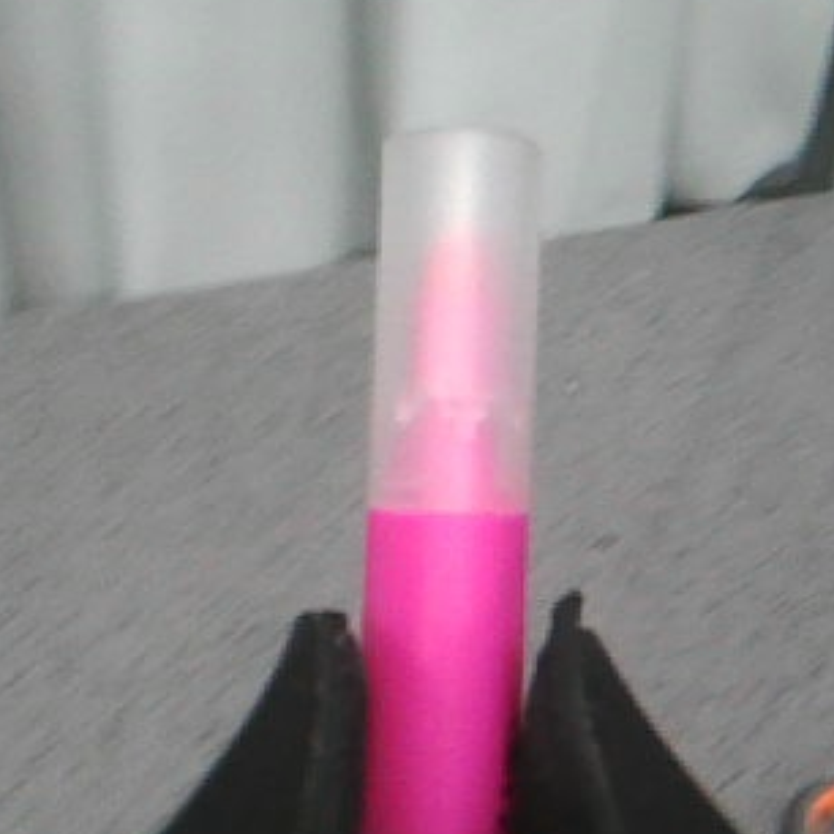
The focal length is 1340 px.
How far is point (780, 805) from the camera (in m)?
0.389
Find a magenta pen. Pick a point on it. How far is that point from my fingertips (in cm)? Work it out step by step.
Where the fingertips would meet: at (446, 722), depth ≈ 11.6 cm
Magenta pen: at (445, 644), depth ≈ 10.7 cm
Forward = object depth − fingertip depth = 10.7 − 11.6 = -0.9 cm
Right of the fingertips ≈ 0.0 cm
Down from the fingertips ≈ -0.9 cm
Straight-line distance = √(forward² + right² + down²) = √((-0.9)² + 0.0² + (-0.9)²) = 1.3 cm
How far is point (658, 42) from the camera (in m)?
0.534
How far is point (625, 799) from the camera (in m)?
0.084
